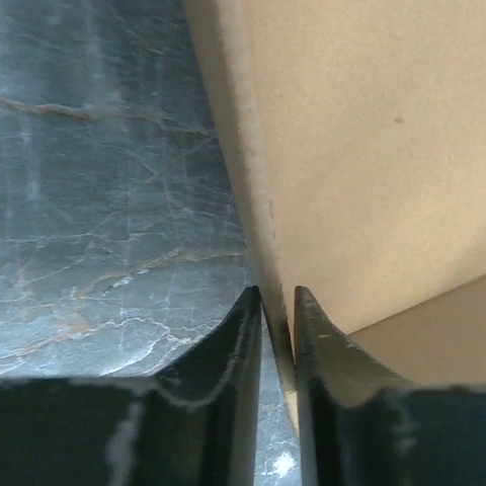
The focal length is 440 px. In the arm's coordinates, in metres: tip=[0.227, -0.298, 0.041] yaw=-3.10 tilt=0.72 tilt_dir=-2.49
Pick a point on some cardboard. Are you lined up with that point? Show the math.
Cardboard: at (447, 131)
Where the gripper would land if lowered vertically: (229, 260)
Gap right in the image ≈ 0.091 m
Gap up in the image ≈ 0.042 m
Image right, in the arm's axes = (cos(yaw), sin(yaw)) = (cos(-3.10), sin(-3.10)) = (-0.999, -0.042)
Image up, in the arm's axes = (-sin(yaw), cos(yaw)) = (0.042, -0.999)
Move = gap right × image right + gap up × image up = 0.091 × (-0.999, -0.042) + 0.042 × (0.042, -0.999) = (-0.089, -0.046) m
New position = tip + move = (0.227, -0.298) + (-0.089, -0.046) = (0.138, -0.344) m
Distance to move = √((-0.089)² + (-0.046)²) = 0.100 m
Lined up (within 0.02 m)? 0.100 ≥ 0.02, so no
